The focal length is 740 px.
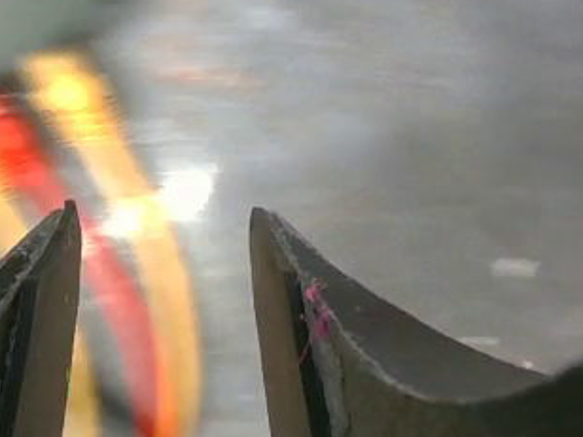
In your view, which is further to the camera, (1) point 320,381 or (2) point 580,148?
(2) point 580,148

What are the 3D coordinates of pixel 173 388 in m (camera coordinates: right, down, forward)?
(-0.043, 0.061, 0.272)

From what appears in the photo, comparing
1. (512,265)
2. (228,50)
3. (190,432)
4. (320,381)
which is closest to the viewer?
(320,381)

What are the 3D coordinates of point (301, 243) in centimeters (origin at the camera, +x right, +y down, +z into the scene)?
(0.1, 0.4, 12.8)

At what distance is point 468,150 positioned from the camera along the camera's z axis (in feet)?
0.807

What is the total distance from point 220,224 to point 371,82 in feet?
0.226

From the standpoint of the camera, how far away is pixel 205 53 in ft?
0.771

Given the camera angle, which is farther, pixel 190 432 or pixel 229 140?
pixel 190 432

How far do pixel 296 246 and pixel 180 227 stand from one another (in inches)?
5.34

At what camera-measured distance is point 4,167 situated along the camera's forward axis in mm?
229

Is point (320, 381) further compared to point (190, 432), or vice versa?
point (190, 432)

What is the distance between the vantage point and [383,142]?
0.245m

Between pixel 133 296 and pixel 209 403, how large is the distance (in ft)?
0.160

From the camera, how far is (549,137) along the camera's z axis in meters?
0.245

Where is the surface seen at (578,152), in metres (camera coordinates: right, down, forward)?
(0.089, -0.021, 0.247)

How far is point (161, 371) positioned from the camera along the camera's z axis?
0.885 ft

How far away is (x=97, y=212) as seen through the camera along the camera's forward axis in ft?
0.825

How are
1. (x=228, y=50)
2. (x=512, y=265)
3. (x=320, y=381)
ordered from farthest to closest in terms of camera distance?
(x=512, y=265) > (x=228, y=50) > (x=320, y=381)

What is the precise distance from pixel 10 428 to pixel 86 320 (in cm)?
18.5

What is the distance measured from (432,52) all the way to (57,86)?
0.388 feet

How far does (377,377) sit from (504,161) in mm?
187

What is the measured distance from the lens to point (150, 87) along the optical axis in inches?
9.39

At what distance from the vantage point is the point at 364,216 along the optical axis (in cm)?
25.3
